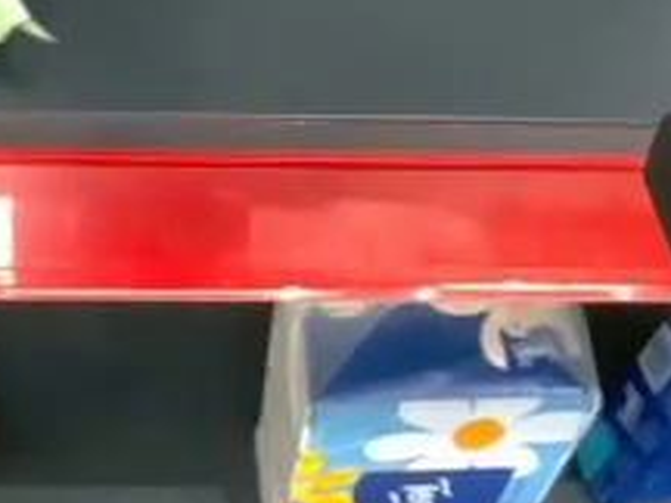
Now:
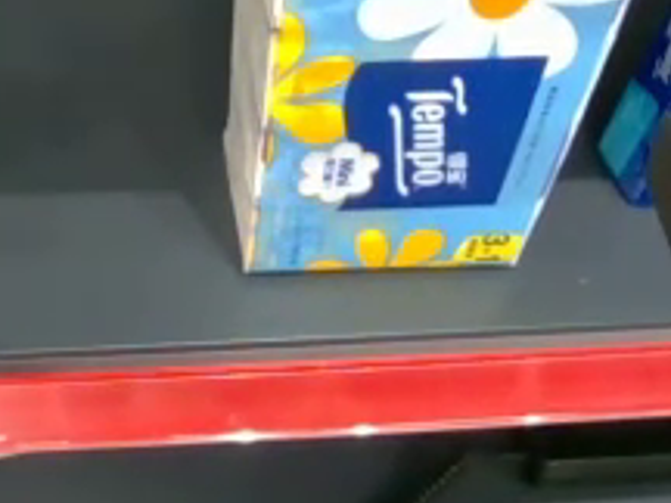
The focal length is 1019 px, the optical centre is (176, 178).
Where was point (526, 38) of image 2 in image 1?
[498, 459]
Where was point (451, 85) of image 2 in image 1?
[439, 482]
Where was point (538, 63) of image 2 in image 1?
[508, 471]
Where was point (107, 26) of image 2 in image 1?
[160, 308]
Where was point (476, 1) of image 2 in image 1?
[457, 442]
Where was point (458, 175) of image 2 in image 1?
out of view
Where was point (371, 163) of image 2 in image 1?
out of view
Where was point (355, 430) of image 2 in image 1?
out of view
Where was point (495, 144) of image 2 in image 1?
out of view
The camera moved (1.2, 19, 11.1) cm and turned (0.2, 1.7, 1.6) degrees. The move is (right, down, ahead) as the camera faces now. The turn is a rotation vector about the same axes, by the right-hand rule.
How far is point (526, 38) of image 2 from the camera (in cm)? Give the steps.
Same point in image 1: (498, 459)
Lens distortion: small
Without the rotation = (498, 459) rotated by (-0.2, -1.7, -1.6) degrees = (473, 452)
Parallax in y = 452 − 38 = 414 px
Pixels from centre = 452 − 178 = 274 px
Depth = (focal length × move down − pixels from centre × move ahead) / parallax = (1019 × 19 − 274 × 11.1) / 414 = (19361 − 3041.4) / 414 = 16319.6 / 414 = 39.4 cm
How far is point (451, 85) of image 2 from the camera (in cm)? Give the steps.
Same point in image 1: (439, 482)
Lens distortion: small
Without the rotation = (439, 482) rotated by (-0.2, -1.7, -1.6) degrees = (416, 477)
Parallax in y = 477 − 85 = 392 px
Pixels from centre = 477 − 178 = 299 px
Depth = (focal length × move down − pixels from centre × move ahead) / parallax = (1019 × 19 − 299 × 11.1) / 392 = (19361 − 3318.9) / 392 = 16042.1 / 392 = 40.9 cm
